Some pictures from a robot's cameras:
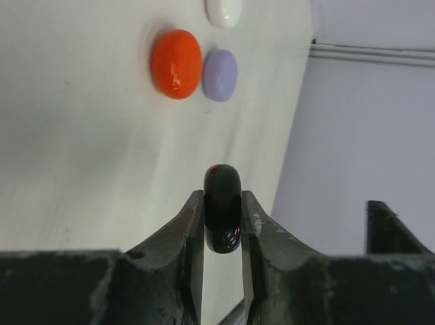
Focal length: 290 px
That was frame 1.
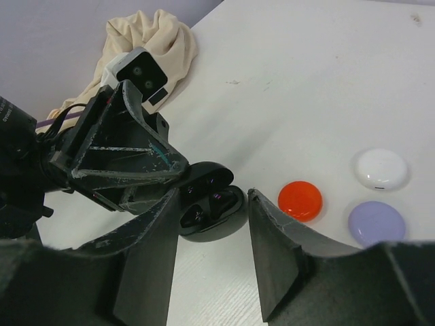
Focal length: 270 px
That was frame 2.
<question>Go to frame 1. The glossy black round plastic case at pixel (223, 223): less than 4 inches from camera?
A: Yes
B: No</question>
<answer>B</answer>
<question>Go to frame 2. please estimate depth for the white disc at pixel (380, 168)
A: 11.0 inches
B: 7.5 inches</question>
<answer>A</answer>
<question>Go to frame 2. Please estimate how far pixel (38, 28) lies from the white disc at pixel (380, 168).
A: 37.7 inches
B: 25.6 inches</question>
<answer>B</answer>
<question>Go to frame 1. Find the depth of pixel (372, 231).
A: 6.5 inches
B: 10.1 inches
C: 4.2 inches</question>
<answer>B</answer>
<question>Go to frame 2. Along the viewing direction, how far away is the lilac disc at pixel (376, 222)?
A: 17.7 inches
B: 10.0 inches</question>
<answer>B</answer>
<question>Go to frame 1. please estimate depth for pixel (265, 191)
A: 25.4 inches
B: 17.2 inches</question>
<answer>A</answer>
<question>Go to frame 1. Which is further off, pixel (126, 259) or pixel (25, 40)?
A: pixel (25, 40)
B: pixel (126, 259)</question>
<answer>A</answer>
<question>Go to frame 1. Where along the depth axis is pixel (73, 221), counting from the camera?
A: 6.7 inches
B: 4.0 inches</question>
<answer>A</answer>
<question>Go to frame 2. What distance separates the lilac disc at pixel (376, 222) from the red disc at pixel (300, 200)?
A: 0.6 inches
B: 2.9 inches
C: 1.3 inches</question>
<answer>B</answer>
